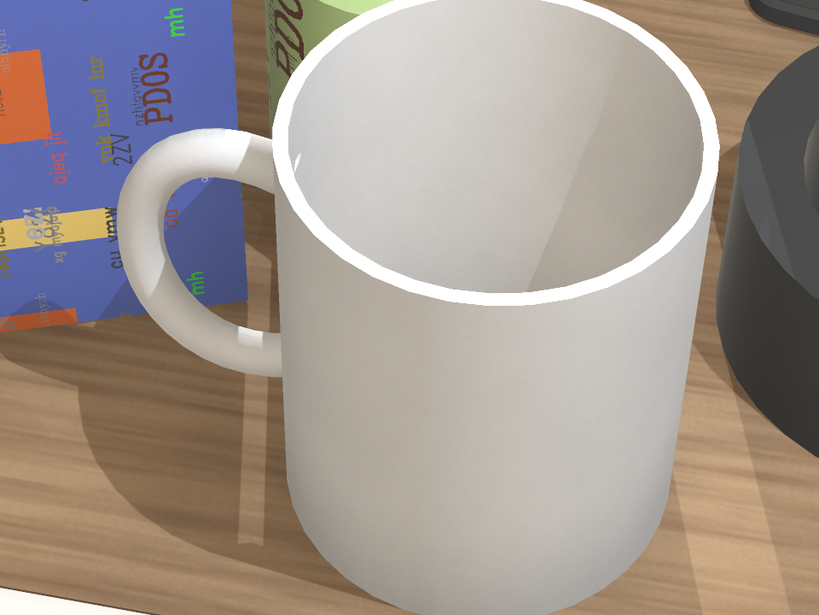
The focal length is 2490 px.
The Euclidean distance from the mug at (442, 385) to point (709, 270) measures 5.7 inches.
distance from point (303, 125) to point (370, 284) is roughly 2.0 inches
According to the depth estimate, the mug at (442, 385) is 18.6 inches from the camera.
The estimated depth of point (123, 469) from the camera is 21.9 inches.
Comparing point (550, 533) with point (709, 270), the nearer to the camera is point (550, 533).
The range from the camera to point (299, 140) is 19.6 inches.
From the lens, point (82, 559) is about 21.3 inches away.
